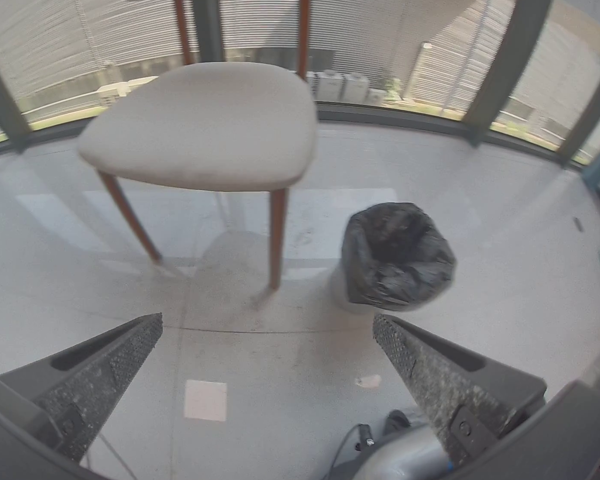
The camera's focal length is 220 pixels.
Input: I'd like to know how much farther the point at (403, 99) is than the point at (207, 413) from where the camera is. A rough figure will do.
Output: Approximately 59 cm
Input: What is the distance between the camera and the point at (252, 210)? A rough figure will do.
Output: Approximately 72 cm
Input: What depth does the camera see the point at (319, 100) at? A rough figure will do.
Output: Approximately 101 cm
Input: If you stretched a string from the point at (252, 210) straight to the point at (403, 99), how long would it be? A rough figure will do.
Output: Approximately 101 cm
Input: Could you check which is nearer to the camera, the point at (442, 242) or the point at (446, 332)?
Output: The point at (442, 242)
Input: What is the depth value of the point at (291, 329)? A rough figure will do.
Output: Approximately 57 cm
